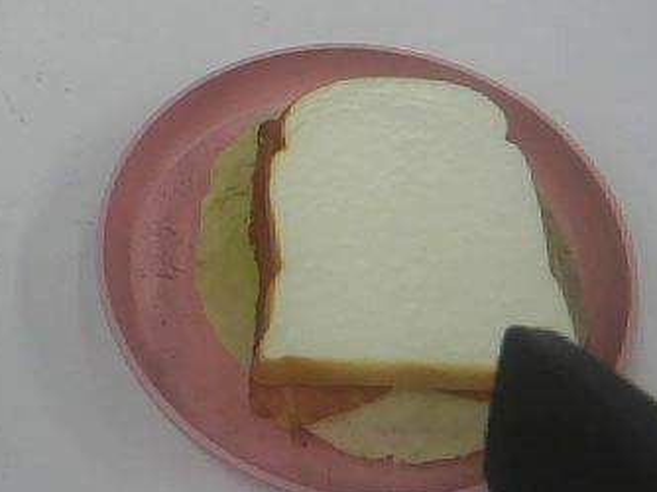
Distance from the claw tips to the sandwich at pixel x=404, y=237 is estimated at 9.9 inches.
